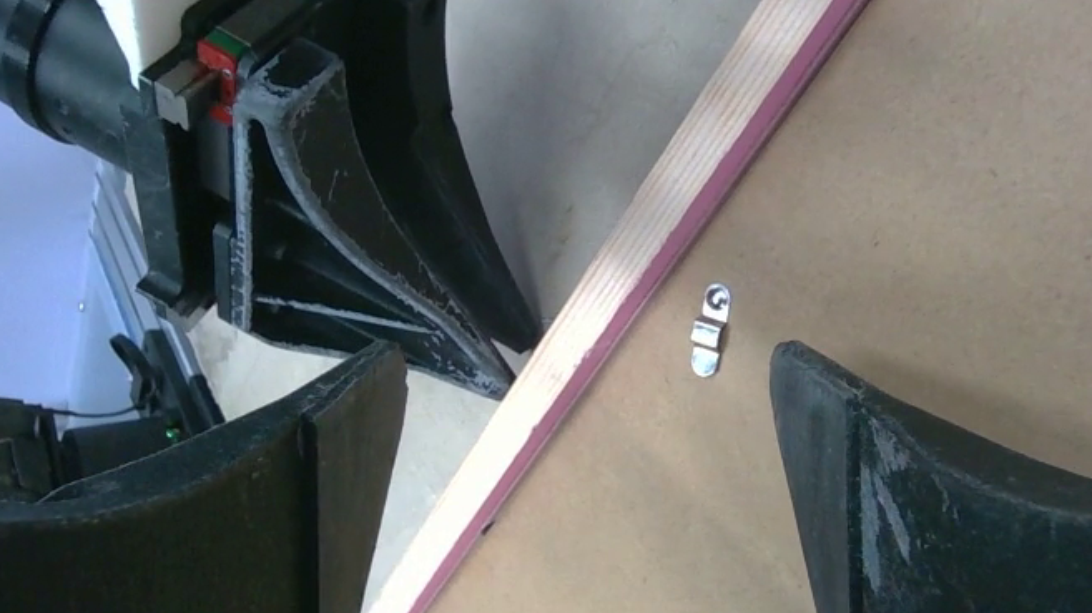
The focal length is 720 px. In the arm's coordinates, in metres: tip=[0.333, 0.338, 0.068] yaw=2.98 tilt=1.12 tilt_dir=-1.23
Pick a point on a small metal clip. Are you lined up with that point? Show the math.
Small metal clip: at (707, 334)
Spot straight below the gripper: (721, 343)
Error right in the picture ≈ -0.004 m
Error up in the picture ≈ 0.002 m
Picture right, in the arm's axes = (cos(yaw), sin(yaw)) = (cos(2.98), sin(2.98)) = (-0.987, 0.161)
Picture up, in the arm's axes = (-sin(yaw), cos(yaw)) = (-0.161, -0.987)
Move = error right * picture right + error up * picture up = -0.004 * (-0.987, 0.161) + 0.002 * (-0.161, -0.987) = (0.004, -0.003) m
Target = tip + move = (0.333, 0.338) + (0.004, -0.003) = (0.337, 0.335) m
Length of the move = sqrt(0.004^2 + (-0.003)^2) = 0.005 m
Lined up (within 0.02 m)? 0.005 < 0.02, so yes
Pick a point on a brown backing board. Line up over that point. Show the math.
Brown backing board: at (999, 223)
Spot straight below the gripper: (721, 343)
Error right in the picture ≈ 0.063 m
Error up in the picture ≈ 0.026 m
Picture right, in the arm's axes = (cos(yaw), sin(yaw)) = (cos(2.98), sin(2.98)) = (-0.987, 0.161)
Picture up, in the arm's axes = (-sin(yaw), cos(yaw)) = (-0.161, -0.987)
Move = error right * picture right + error up * picture up = 0.063 * (-0.987, 0.161) + 0.026 * (-0.161, -0.987) = (-0.066, -0.016) m
Target = tip + move = (0.333, 0.338) + (-0.066, -0.016) = (0.267, 0.322) m
Length of the move = sqrt((-0.066)^2 + (-0.016)^2) = 0.068 m
Already lined up (within 0.02 m)? 0.068 >= 0.02, so no
